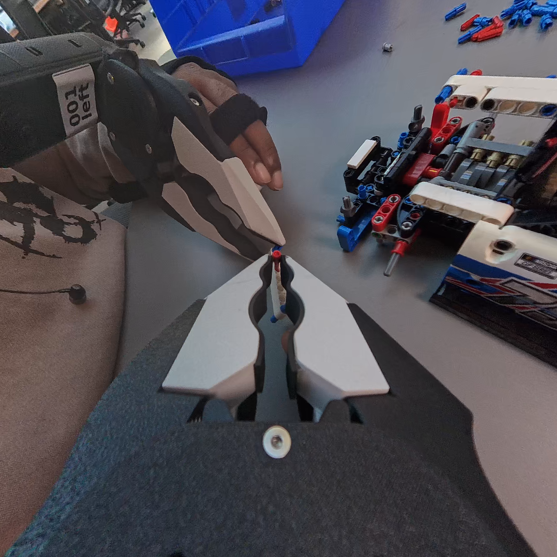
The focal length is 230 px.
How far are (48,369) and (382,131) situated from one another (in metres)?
0.329

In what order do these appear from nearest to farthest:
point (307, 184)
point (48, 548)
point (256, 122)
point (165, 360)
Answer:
point (48, 548)
point (165, 360)
point (256, 122)
point (307, 184)

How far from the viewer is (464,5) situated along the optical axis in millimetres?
214

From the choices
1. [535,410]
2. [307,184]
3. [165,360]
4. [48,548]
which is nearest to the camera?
[48,548]

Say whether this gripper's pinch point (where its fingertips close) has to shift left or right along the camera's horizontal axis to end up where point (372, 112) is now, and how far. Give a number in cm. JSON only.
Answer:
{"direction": "right", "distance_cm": 8.6}

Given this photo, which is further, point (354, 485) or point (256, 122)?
point (256, 122)

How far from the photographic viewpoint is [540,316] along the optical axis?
0.337 feet

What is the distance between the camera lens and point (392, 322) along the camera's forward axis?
14.0cm

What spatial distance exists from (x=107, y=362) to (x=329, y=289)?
0.211m

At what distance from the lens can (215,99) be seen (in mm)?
161

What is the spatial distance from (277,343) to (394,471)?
0.119 meters

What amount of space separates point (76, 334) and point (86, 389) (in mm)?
47

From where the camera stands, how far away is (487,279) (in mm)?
106

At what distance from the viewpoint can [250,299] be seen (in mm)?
96

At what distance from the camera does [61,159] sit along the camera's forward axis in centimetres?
28.4

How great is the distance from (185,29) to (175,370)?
481 millimetres

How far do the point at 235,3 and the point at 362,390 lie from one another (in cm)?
57.1

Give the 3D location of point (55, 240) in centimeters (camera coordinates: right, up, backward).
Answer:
(-22.1, 3.8, -23.2)

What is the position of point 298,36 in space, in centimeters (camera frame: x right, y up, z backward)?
(2.3, 27.0, -26.1)

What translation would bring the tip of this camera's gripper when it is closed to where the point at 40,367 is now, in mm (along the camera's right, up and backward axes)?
(-179, -81, -23)

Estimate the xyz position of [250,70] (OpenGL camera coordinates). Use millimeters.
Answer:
(-38, 282, -316)

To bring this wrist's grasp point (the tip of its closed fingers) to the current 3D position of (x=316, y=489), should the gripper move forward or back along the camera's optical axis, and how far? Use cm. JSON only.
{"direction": "back", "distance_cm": 11.0}

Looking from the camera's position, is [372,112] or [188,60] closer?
[188,60]

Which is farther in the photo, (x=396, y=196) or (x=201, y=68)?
(x=201, y=68)

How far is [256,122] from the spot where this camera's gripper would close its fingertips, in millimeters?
95

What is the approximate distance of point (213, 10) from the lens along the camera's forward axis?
35.3 centimetres

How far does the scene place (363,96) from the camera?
0.742ft
